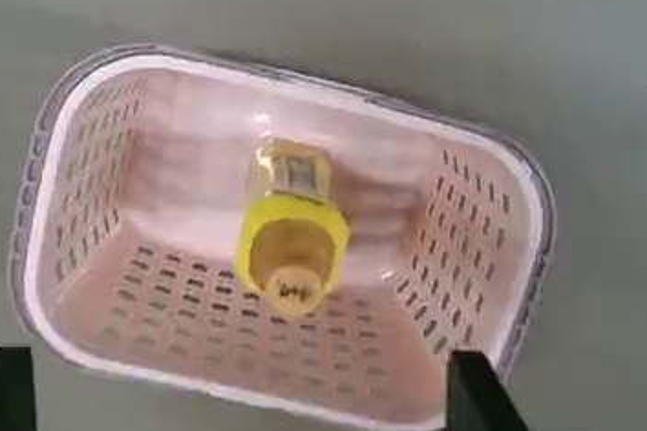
[request] Determine if the basket located at <77, 232> is positioned left of the end effector. (yes/no)
[reply] Yes.
[request] Determine if the bottle located at <293, 240> is positioned left of the end effector. (yes/no)
[reply] No.
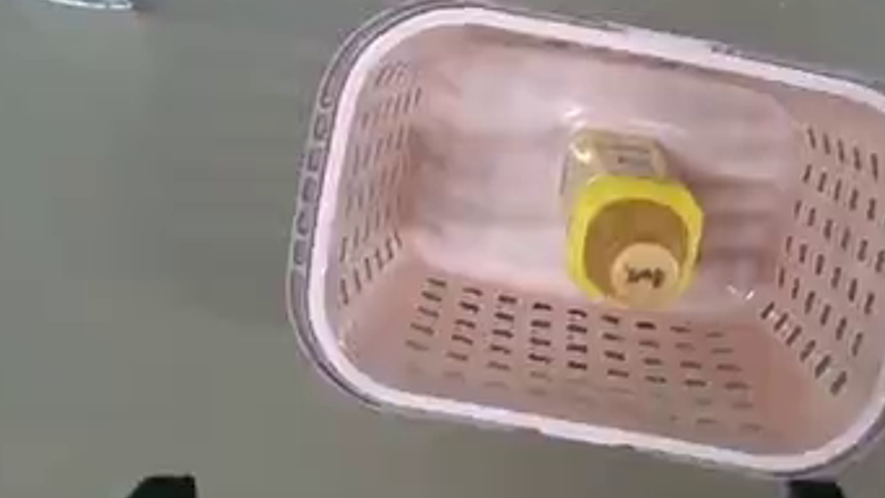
[request] Determine if the yellow drink located at <626, 221> is positioned left of the end effector. (yes/no)
[reply] No.
[request] Determine if the pink basket located at <577, 354> is positioned left of the end effector. (yes/no)
[reply] No.
